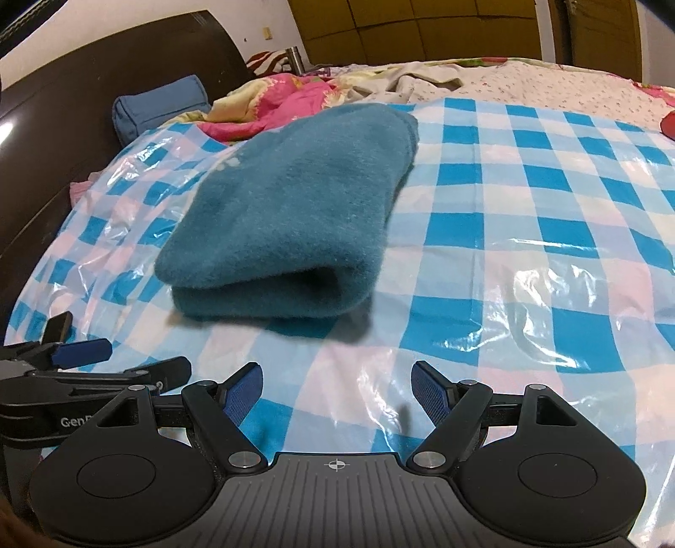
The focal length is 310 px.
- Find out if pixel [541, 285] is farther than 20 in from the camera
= no
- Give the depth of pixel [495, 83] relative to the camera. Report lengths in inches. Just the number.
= 20
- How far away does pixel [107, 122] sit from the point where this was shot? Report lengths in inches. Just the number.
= 26
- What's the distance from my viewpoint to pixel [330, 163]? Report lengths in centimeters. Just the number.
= 24
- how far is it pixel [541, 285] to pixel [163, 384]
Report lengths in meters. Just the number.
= 0.27
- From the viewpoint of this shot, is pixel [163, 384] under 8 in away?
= yes
